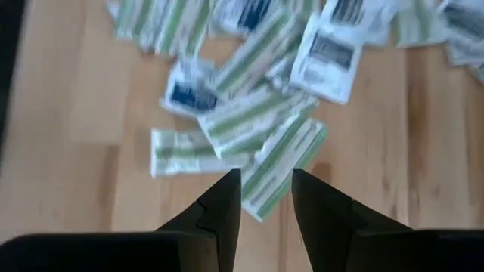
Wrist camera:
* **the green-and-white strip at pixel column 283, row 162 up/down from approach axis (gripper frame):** down by 3 cm
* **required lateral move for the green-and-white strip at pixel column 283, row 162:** right
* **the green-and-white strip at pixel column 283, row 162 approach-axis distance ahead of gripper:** 7 cm
